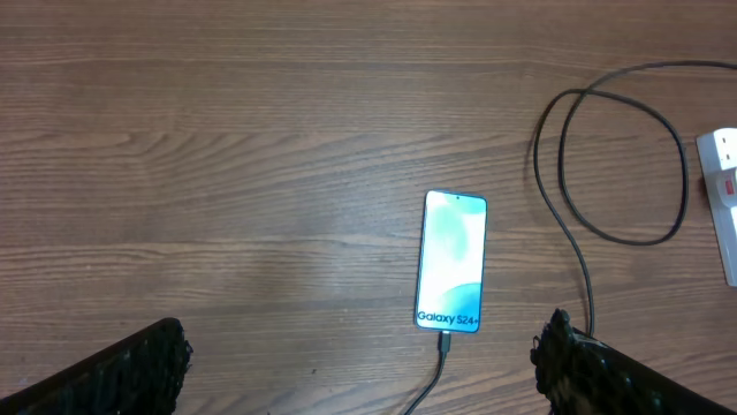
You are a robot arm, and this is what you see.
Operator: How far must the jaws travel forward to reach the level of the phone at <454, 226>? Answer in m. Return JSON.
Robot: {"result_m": 0.315}
